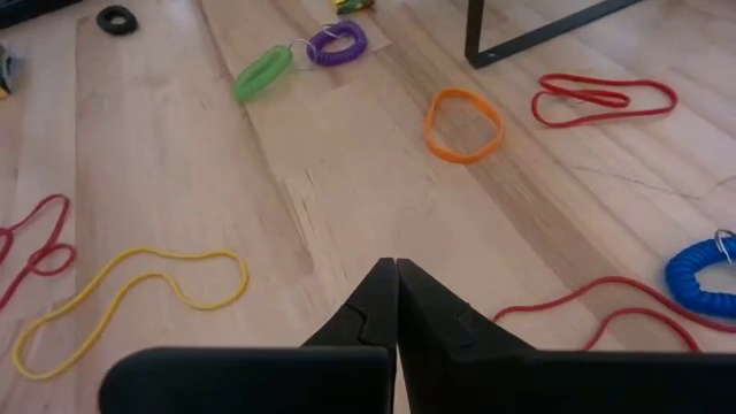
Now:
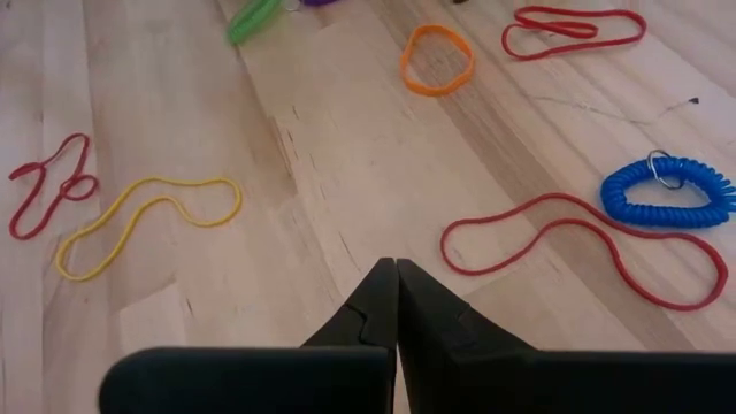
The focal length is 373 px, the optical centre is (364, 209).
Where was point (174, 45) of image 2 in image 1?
[173, 101]
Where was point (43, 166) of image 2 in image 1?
[10, 232]
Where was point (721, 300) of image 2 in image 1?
out of view
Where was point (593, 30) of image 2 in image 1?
[625, 100]
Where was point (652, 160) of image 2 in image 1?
[721, 241]
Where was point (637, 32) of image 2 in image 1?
[668, 103]
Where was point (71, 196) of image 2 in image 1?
[41, 269]
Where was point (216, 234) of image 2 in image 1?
[217, 320]
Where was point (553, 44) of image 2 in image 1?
[584, 112]
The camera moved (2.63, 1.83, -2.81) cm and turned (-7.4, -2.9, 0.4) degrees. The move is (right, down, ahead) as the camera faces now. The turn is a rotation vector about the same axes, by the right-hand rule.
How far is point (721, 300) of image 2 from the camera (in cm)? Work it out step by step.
Match in image 1: out of view, so can't triangulate
Depth ≈ 17.3 cm
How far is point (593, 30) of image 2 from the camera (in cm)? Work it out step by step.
Match in image 1: (625, 100)
Lens distortion: small
With the camera's turn undone = (625, 100) rotated by (7.4, 2.9, -0.4) degrees = (667, 38)
Disparity in x = 667 - 593 = 74 px
Pixels from centre = 667 - 364 = 303 px
Depth = (focal length × move right - pixels from centre × move ahead) / disparity = (373 × 2.63 - 303 × (-2.81)) / 74 = (980.99 - (-851.43)) / 74 = 1832.42 / 74 = 24.8 cm
